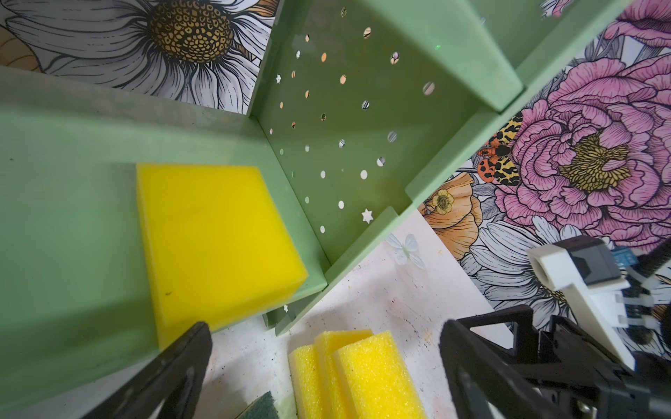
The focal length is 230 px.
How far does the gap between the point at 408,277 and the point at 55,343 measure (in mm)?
439

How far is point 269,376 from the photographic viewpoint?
23.2 centimetres

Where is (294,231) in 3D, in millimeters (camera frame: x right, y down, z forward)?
(-27, 22, 194)

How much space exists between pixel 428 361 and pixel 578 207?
43.5 centimetres

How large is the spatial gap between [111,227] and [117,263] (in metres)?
0.02

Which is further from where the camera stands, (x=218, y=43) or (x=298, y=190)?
(x=218, y=43)

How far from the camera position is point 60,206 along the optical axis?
0.399 ft

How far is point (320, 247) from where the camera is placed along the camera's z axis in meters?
0.20

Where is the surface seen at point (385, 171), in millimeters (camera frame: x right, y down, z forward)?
(36, -18, 147)

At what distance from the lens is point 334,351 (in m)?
0.22

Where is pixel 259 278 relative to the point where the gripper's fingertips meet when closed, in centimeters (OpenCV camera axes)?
(-3.5, -1.3, 3.0)

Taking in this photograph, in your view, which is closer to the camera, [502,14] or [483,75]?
[483,75]

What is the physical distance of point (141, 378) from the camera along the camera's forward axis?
0.218 ft

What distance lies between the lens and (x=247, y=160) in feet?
0.72

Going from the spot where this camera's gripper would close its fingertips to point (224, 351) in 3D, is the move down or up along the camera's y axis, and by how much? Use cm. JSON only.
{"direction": "down", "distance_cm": 8.3}

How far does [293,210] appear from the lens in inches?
8.25

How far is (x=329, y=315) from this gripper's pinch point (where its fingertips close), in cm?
22.9

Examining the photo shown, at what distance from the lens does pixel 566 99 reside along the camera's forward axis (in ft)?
1.58

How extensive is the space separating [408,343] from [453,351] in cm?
30.0

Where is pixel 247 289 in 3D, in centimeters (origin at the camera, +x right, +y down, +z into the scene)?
(-3.9, 4.1, 11.7)

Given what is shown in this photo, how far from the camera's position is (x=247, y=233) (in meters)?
0.14

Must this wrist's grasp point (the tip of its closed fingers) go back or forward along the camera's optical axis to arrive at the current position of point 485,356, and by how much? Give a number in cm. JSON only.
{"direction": "back", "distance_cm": 2.2}

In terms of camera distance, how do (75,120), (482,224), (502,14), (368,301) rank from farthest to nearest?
1. (482,224)
2. (368,301)
3. (75,120)
4. (502,14)

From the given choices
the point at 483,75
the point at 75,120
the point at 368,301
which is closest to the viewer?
the point at 483,75

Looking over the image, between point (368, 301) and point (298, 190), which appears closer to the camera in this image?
point (298, 190)

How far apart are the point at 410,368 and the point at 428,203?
0.47 m

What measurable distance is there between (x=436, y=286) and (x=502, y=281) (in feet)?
0.78
